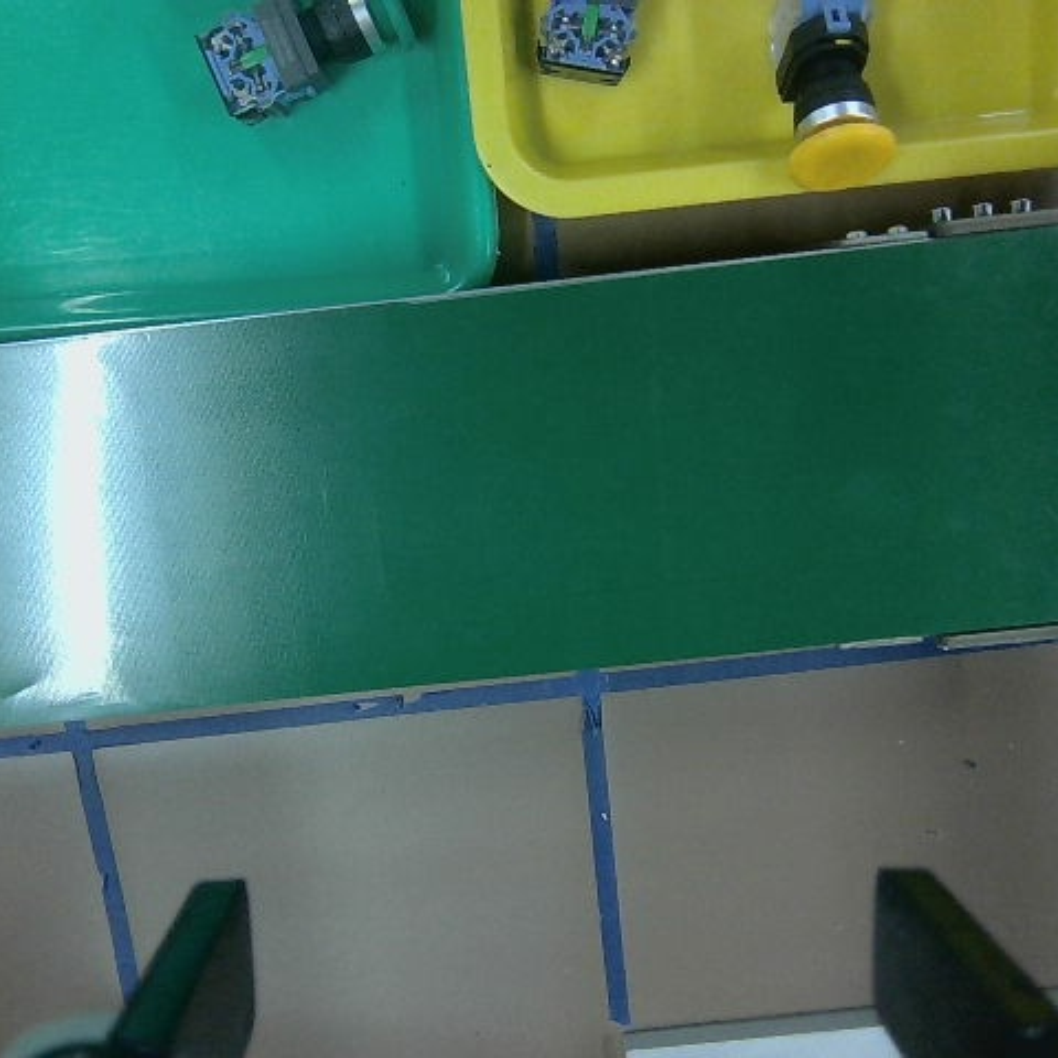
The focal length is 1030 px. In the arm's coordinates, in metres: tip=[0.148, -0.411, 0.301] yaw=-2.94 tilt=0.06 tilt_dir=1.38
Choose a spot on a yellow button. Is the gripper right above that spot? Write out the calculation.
Yellow button: at (840, 155)
Going straight down, the gripper lands at: (526, 576)
Gap right in the image ≈ 0.118 m
Gap up in the image ≈ 0.153 m
Image right, in the arm's axes = (cos(yaw), sin(yaw)) = (cos(-2.94), sin(-2.94)) = (-0.980, -0.200)
Image up, in the arm's axes = (-sin(yaw), cos(yaw)) = (0.200, -0.980)
Move = gap right × image right + gap up × image up = 0.118 × (-0.980, -0.200) + 0.153 × (0.200, -0.980) = (-0.085, -0.174) m
Target = tip + move = (0.148, -0.411) + (-0.085, -0.174) = (0.063, -0.585) m
Distance to move = √((-0.085)² + (-0.174)²) = 0.194 m
Lined up (within 0.02 m)? 0.194 ≥ 0.02, so no
